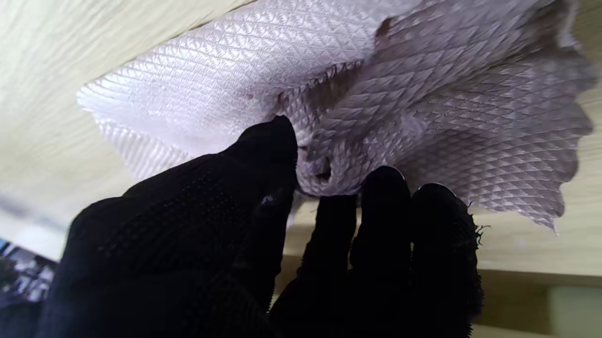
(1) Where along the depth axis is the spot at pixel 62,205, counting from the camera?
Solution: roughly 29.3 cm
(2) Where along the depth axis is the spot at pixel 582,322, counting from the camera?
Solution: roughly 14.4 cm
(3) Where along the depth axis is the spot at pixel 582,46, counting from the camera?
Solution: roughly 7.0 cm
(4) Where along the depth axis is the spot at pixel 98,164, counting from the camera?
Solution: roughly 19.1 cm
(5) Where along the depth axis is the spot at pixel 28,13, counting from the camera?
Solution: roughly 10.3 cm
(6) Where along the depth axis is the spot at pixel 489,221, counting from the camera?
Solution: roughly 13.1 cm
